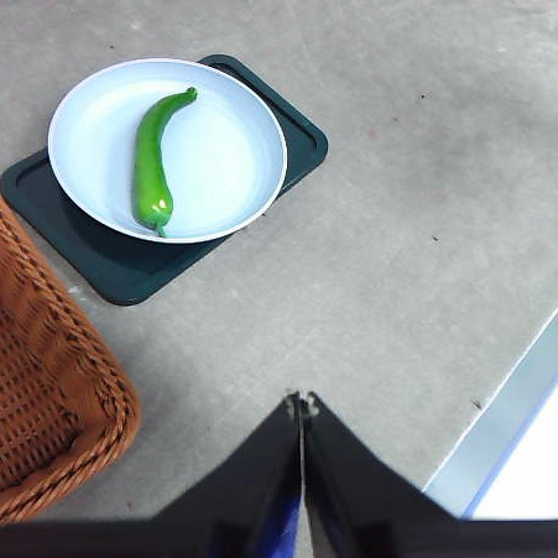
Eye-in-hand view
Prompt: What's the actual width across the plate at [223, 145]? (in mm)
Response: 202

